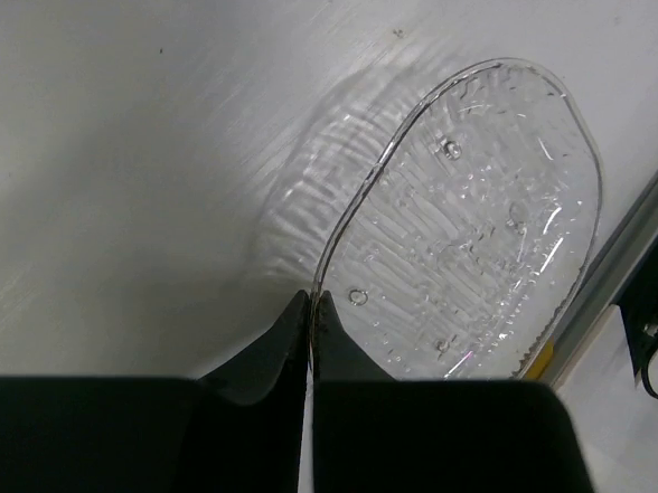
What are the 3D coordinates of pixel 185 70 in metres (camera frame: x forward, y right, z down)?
(0.114, -0.037, -0.046)

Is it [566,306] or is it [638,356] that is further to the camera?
[638,356]

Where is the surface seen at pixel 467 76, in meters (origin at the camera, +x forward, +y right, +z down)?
(0.169, 0.053, -0.066)

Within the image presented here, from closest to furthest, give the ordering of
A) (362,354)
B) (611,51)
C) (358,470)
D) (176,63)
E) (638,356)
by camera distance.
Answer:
(358,470)
(362,354)
(176,63)
(611,51)
(638,356)

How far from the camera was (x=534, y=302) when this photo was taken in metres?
0.244

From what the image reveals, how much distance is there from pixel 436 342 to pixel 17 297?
0.526 feet

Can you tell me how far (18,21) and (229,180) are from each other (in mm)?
59

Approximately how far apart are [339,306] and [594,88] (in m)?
0.176

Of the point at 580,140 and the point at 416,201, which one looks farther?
the point at 580,140

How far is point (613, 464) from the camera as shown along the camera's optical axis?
15.53 inches

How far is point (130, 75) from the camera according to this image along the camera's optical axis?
0.107 metres

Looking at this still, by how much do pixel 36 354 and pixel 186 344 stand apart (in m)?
0.039

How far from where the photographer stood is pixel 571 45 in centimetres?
20.0

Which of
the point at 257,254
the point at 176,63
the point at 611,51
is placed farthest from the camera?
the point at 611,51

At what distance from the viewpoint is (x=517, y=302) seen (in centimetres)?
23.3

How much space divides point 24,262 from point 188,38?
6.9 cm

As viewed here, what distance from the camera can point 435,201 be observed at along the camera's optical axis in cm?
17.7

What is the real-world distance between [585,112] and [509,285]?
9.6cm

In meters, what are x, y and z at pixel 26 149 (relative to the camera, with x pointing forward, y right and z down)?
(0.100, -0.069, -0.022)

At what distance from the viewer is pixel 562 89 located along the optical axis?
8.09 inches

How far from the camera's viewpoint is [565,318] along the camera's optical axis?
0.275 m

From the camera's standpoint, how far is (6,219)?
3.98 inches

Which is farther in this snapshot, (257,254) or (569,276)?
(569,276)
